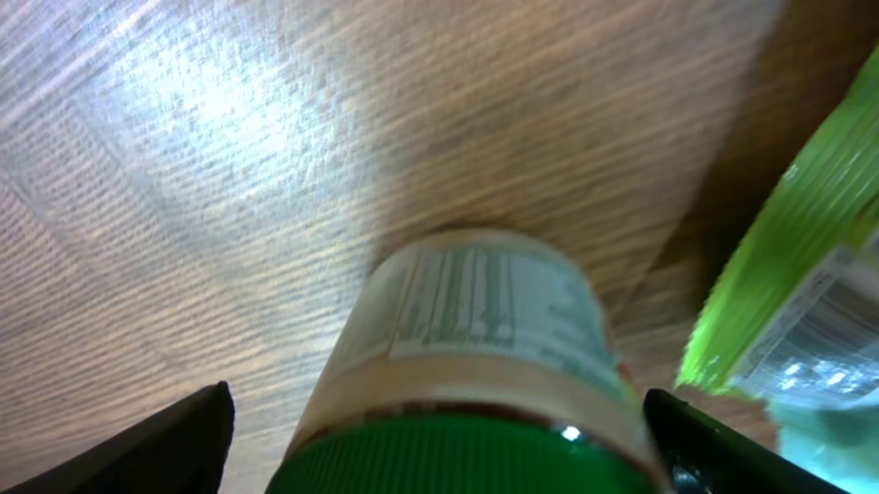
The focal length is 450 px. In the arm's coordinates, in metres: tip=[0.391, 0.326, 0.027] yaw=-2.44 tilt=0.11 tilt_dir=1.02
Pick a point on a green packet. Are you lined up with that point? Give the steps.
Green packet: at (783, 261)
Spot straight below the gripper: (449, 310)
Error right in the image: about 0.071 m
Error up in the image: about 0.030 m
Image right, in the arm's axes = (cos(yaw), sin(yaw)) = (cos(-2.44), sin(-2.44)) = (-0.764, -0.645)
Image up, in the arm's axes = (-sin(yaw), cos(yaw)) = (0.645, -0.764)
Move = error right * image right + error up * image up = 0.071 * (-0.764, -0.645) + 0.030 * (0.645, -0.764) = (-0.035, -0.069) m
Target = tip + move = (0.391, 0.326) + (-0.035, -0.069) = (0.356, 0.257) m
Distance to move = sqrt((-0.035)^2 + (-0.069)^2) = 0.077 m
Lined up (within 0.02 m)? 0.077 >= 0.02, so no
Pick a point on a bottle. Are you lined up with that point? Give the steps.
Bottle: at (474, 330)
Spot straight below the gripper: (449, 310)
Error right in the image: about 0.008 m
Error up in the image: about 0.025 m (measured parallel to the ground, though from here the point appears below the landing spot)
Image right, in the arm's axes = (cos(yaw), sin(yaw)) = (cos(-2.44), sin(-2.44)) = (-0.764, -0.645)
Image up, in the arm's axes = (-sin(yaw), cos(yaw)) = (0.645, -0.764)
Move = error right * image right + error up * image up = 0.008 * (-0.764, -0.645) + 0.025 * (0.645, -0.764) = (0.010, -0.024) m
Target = tip + move = (0.391, 0.326) + (0.010, -0.024) = (0.401, 0.302) m
Distance to move = sqrt(0.010^2 + (-0.024)^2) = 0.026 m
Lined up (within 0.02 m)? 0.026 >= 0.02, so no
